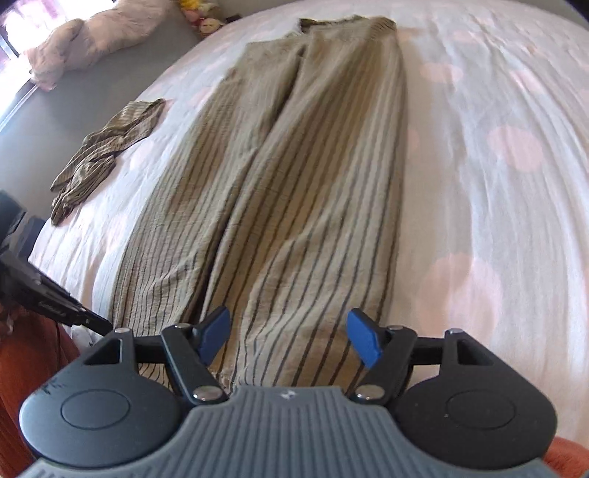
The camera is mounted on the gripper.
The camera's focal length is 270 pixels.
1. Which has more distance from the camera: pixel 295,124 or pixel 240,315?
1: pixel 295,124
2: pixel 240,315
1
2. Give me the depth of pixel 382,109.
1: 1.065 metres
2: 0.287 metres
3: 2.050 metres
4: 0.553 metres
2
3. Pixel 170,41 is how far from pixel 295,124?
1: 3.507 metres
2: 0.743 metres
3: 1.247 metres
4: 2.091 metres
4
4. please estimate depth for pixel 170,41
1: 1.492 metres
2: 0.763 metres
1
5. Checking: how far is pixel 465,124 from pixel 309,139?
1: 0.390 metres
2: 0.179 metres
2
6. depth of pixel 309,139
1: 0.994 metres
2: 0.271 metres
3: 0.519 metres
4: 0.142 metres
2
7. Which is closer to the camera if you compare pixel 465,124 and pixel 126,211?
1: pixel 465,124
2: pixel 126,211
1
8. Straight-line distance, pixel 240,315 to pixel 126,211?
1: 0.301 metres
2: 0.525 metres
1
